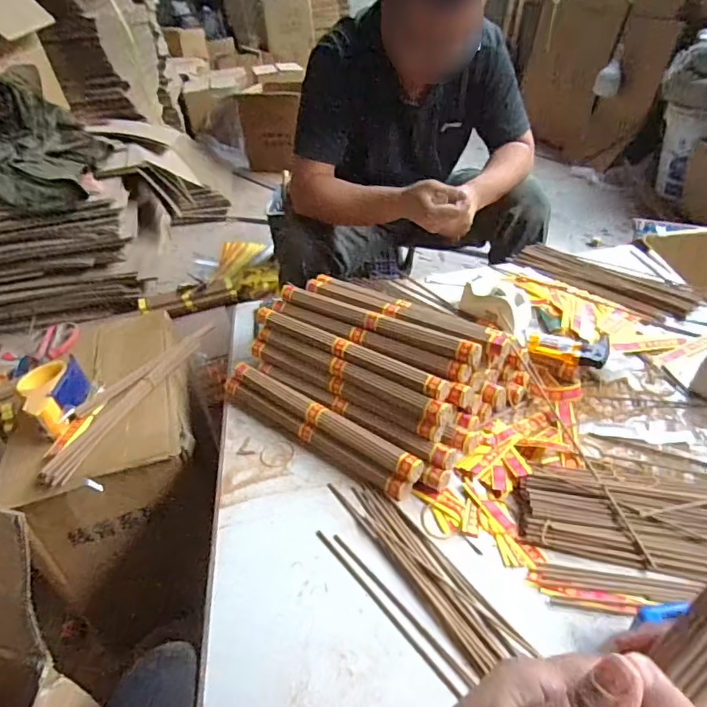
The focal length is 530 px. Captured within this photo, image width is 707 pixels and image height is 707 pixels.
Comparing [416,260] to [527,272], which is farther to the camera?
[416,260]

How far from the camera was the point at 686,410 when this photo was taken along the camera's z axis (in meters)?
0.678

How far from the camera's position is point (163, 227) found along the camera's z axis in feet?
7.120

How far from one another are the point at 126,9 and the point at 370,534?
2.557m

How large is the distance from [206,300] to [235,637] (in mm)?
1397

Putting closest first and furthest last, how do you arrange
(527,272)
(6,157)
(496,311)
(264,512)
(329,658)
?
(329,658), (264,512), (496,311), (527,272), (6,157)

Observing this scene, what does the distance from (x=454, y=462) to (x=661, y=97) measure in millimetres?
2150

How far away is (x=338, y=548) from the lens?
22.07 inches

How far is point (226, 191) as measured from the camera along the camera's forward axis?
2685 mm

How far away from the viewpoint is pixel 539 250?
1.040m

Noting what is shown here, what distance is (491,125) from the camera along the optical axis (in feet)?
3.830

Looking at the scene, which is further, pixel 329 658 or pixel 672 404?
pixel 672 404

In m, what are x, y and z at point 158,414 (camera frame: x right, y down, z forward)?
(-0.298, 0.094, 0.806)

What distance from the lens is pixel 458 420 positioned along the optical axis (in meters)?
0.630

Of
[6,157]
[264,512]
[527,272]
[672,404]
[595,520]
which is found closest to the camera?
[595,520]

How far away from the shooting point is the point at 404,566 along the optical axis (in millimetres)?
537

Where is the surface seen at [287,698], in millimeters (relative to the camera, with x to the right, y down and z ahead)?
(-56, 295, 451)

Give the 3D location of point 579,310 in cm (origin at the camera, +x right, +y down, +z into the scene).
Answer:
(35.7, -6.8, 83.2)

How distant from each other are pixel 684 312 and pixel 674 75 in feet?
5.496

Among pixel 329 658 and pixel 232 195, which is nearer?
pixel 329 658

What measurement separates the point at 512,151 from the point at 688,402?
656 mm

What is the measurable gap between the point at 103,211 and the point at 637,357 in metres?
1.591

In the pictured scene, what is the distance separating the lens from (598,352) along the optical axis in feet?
2.364
